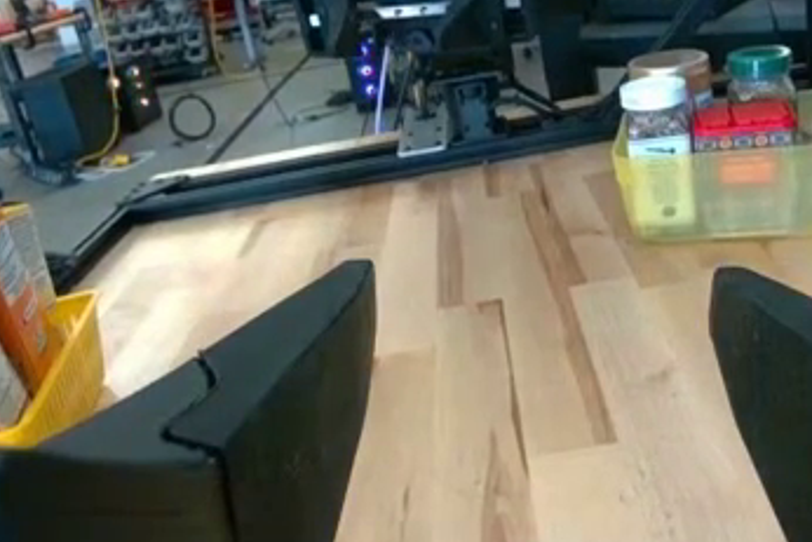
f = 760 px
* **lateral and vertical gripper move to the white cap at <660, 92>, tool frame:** right by 106 mm, then down by 68 mm
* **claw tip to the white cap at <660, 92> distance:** 394 mm
